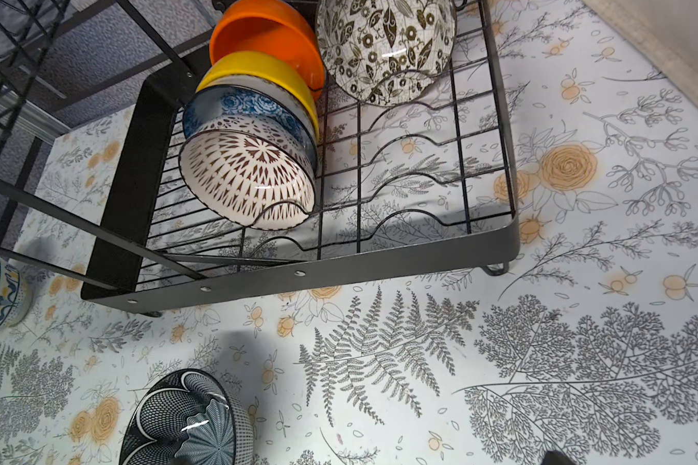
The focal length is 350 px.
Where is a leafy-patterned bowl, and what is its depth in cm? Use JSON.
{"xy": [387, 34], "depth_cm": 32.8}
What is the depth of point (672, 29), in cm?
24.3
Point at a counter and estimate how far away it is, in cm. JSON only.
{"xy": [615, 204], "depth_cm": 24.6}
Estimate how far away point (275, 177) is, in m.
0.348
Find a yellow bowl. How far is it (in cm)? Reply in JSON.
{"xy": [267, 68], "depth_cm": 28.9}
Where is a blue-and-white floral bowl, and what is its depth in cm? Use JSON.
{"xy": [236, 105], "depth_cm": 26.9}
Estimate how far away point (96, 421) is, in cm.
37.9
